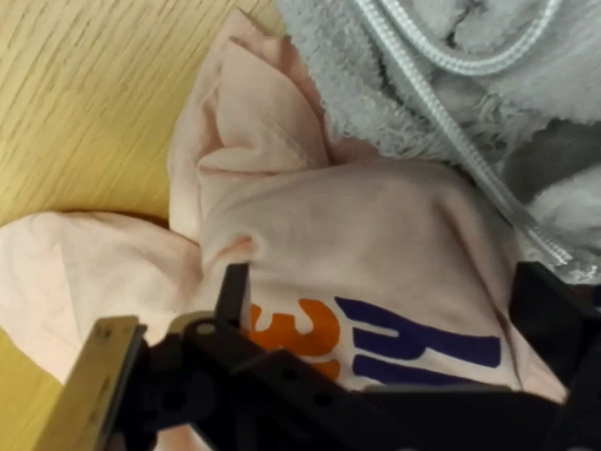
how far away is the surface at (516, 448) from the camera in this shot 8.2 cm
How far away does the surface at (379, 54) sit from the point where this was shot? 16.5 cm
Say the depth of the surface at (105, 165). 21.5 cm
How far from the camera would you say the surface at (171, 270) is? 20.8 cm
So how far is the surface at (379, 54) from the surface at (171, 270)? 12.1 cm
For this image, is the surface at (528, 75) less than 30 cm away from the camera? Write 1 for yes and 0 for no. 1
